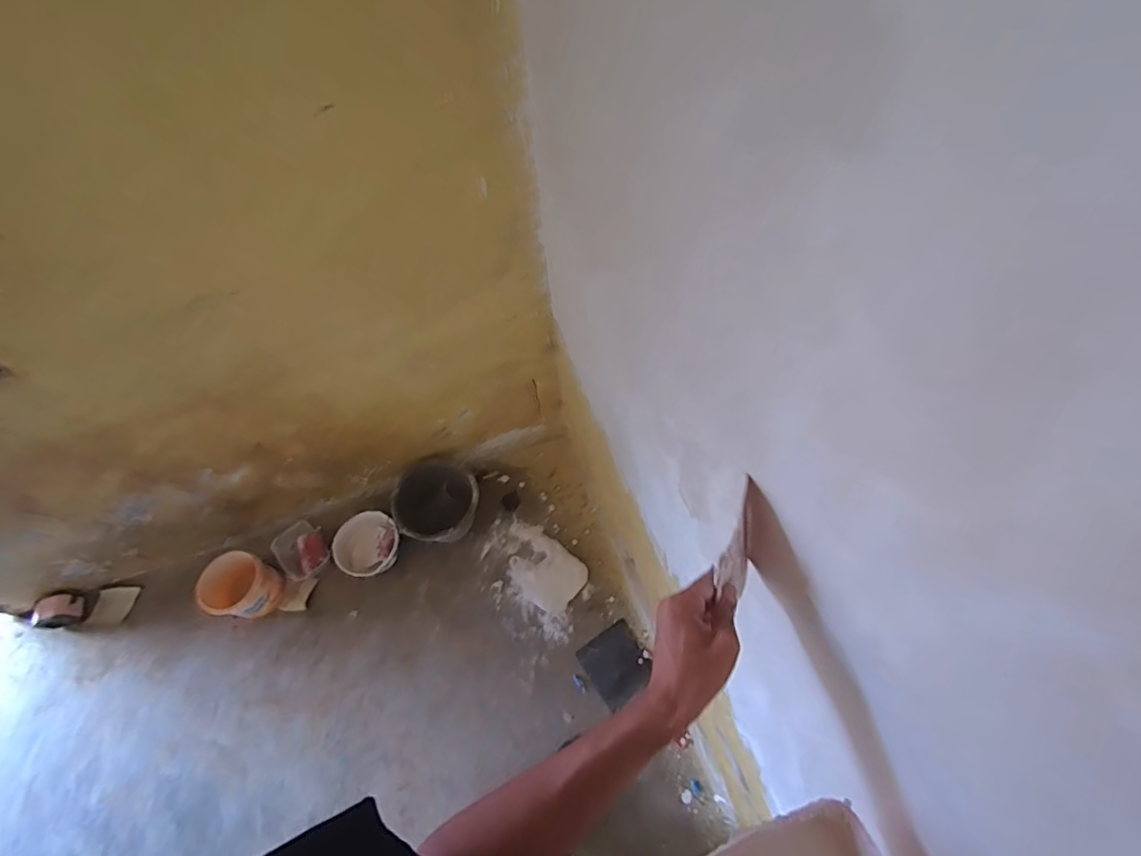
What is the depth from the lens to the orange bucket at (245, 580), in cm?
145.2
